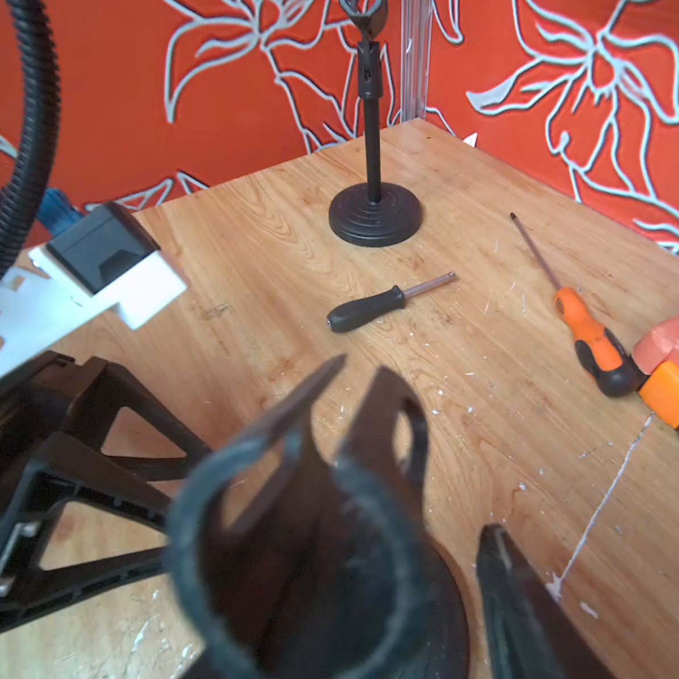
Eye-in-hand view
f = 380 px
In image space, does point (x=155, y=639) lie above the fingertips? no
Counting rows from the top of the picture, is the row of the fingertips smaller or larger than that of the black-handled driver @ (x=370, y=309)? larger
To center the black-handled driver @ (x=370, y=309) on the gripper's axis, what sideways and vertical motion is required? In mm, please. 28 mm left, 56 mm down
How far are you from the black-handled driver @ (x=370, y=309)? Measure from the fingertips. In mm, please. around 276 mm
